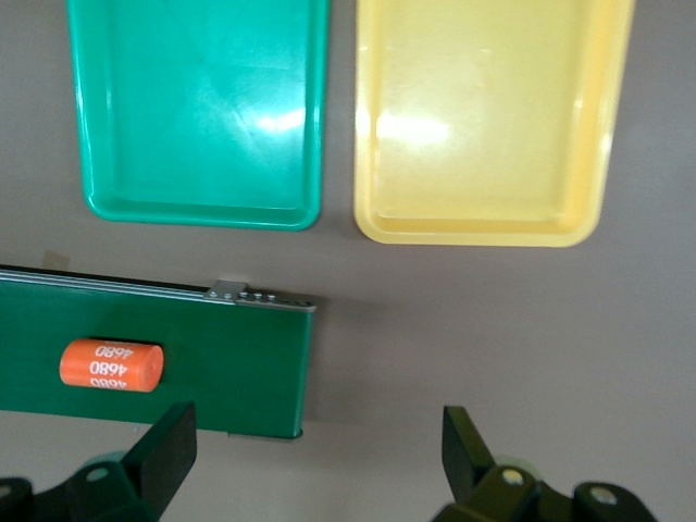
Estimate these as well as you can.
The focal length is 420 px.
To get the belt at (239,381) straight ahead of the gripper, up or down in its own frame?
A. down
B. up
A
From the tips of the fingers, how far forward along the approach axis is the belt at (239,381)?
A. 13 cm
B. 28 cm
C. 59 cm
B
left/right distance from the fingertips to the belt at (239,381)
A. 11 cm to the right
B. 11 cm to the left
B
